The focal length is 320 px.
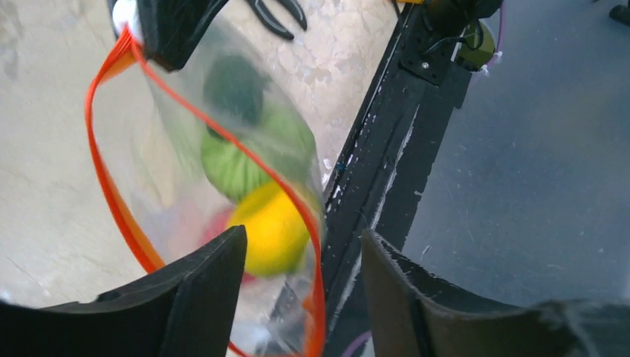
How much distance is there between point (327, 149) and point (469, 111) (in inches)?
8.86

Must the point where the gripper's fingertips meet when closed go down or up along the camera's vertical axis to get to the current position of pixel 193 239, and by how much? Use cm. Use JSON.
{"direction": "down", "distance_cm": 4.3}

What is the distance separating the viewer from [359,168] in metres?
0.419

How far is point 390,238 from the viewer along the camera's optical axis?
1.351ft

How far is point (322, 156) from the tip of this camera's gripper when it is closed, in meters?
0.273

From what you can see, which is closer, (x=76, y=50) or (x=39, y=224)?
(x=39, y=224)

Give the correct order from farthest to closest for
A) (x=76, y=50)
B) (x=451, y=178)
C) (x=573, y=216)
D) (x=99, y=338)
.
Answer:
1. (x=573, y=216)
2. (x=451, y=178)
3. (x=76, y=50)
4. (x=99, y=338)

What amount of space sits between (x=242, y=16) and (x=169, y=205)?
0.846 feet

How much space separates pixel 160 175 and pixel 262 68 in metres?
0.183

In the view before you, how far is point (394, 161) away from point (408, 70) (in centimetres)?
13.5

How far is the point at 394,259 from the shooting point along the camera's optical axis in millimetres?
102

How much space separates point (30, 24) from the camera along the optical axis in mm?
357

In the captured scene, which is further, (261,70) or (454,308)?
(261,70)

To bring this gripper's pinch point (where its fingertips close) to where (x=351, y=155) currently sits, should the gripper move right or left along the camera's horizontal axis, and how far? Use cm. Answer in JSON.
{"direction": "right", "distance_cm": 5.0}

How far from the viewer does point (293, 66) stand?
1.390 ft

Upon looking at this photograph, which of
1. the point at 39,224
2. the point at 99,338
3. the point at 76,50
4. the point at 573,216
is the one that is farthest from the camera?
the point at 573,216

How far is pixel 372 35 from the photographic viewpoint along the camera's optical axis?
1.510 ft

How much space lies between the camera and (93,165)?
13.78 inches

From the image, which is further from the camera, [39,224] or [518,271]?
[518,271]

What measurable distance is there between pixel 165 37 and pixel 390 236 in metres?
0.357

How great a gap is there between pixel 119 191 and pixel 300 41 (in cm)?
29.0

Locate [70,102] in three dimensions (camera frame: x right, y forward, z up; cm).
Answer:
(-27.7, 35.4, 8.7)

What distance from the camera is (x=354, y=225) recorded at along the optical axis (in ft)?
1.327

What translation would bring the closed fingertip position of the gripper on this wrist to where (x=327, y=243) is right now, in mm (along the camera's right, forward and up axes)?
(17, 246, -54)

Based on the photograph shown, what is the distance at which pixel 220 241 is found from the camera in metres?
0.119

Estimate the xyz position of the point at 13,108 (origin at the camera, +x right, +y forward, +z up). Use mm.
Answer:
(-328, 341, 76)

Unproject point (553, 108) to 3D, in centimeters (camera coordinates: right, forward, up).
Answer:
(37.4, 50.7, 11.4)
